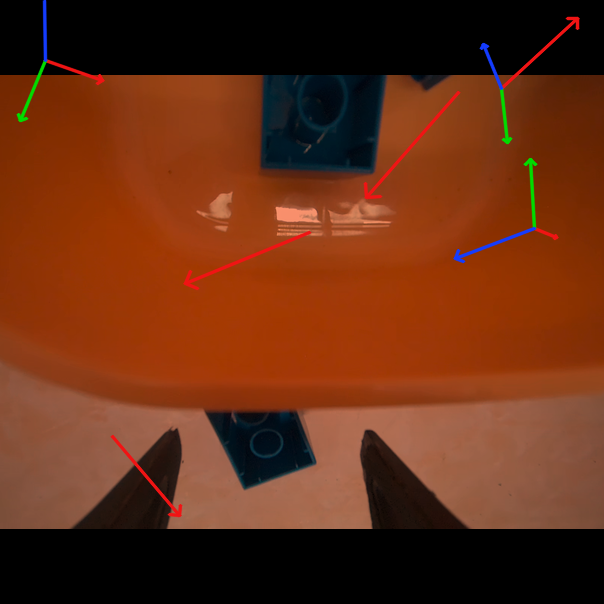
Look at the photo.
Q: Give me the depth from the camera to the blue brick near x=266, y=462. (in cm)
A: 10.4 centimetres
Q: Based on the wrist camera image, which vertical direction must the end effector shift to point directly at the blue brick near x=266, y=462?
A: down
